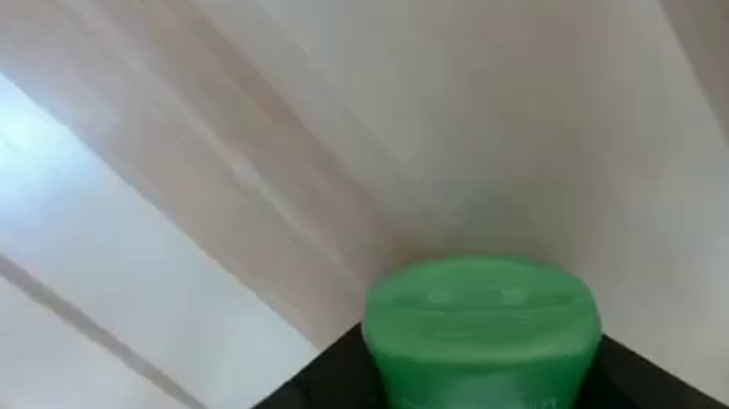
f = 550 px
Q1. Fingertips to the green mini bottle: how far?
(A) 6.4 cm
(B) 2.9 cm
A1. B

